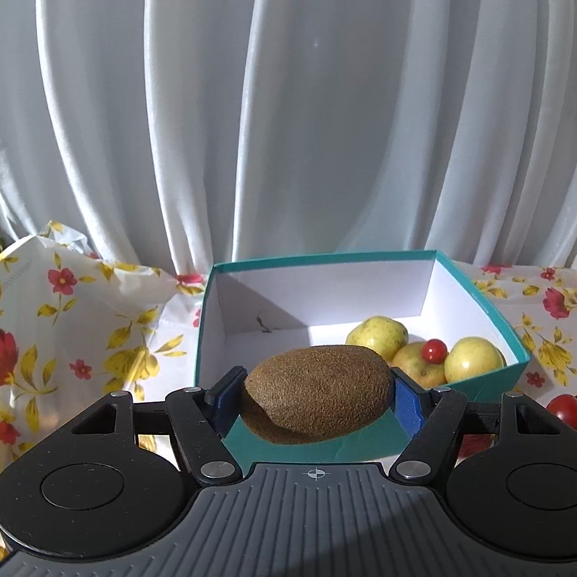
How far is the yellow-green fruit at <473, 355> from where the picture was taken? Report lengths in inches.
10.7 inches.
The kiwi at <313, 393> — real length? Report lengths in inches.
About 2.4 inches, I think.
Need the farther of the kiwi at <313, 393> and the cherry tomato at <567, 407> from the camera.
The cherry tomato is further.
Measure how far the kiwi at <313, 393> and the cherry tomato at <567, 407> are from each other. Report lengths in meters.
My estimate is 0.151 meters.
